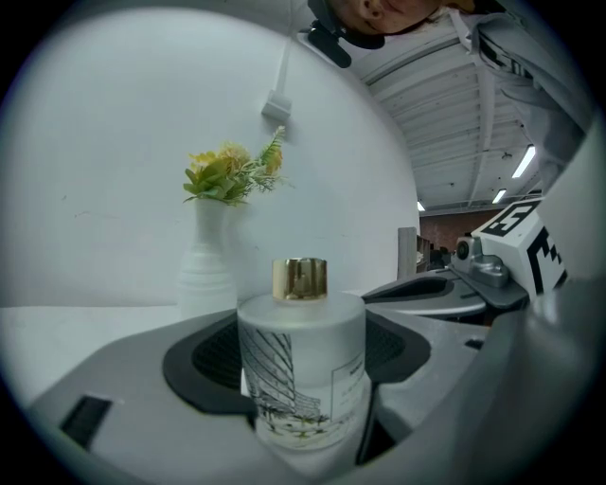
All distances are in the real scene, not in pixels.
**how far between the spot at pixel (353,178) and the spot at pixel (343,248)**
It comes to 341 mm.

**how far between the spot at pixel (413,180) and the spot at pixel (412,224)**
It comes to 809 mm.

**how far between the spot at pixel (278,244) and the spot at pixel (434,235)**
It comes to 7023 mm.

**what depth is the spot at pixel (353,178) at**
The spot at pixel (353,178) sits about 616 mm away.

